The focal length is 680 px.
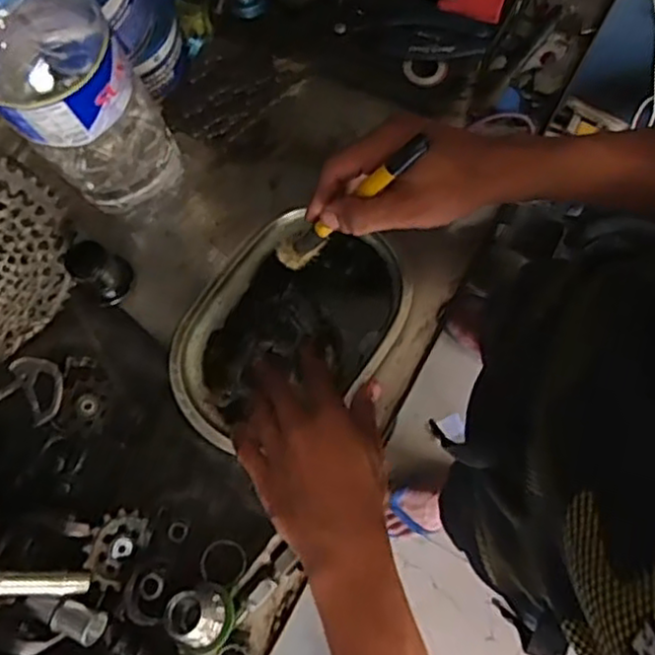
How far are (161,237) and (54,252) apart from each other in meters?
0.096

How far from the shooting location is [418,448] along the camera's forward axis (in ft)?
4.583

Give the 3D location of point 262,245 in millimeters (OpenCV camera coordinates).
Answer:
(-56, -77, 599)

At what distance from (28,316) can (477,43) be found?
1.474ft

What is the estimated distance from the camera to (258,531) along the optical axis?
578 millimetres

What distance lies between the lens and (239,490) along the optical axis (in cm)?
58.3

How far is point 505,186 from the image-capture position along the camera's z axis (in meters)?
0.443

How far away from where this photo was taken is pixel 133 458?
587 mm

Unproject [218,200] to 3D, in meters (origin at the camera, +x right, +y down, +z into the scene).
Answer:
(-0.100, -0.123, 0.627)

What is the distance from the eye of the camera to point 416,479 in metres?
1.385

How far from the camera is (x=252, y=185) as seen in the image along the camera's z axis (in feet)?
2.055

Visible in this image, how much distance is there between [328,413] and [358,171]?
179 millimetres

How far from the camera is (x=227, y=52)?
0.633 metres

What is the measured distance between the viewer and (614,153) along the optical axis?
1.398ft

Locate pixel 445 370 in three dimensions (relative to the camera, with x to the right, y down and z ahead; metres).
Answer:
(0.247, 0.076, 1.421)

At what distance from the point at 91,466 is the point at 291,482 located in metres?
0.187

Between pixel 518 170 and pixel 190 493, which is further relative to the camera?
pixel 190 493

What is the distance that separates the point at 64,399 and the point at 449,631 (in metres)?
1.020

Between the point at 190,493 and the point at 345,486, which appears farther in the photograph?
the point at 190,493

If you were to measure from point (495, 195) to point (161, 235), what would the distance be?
318mm
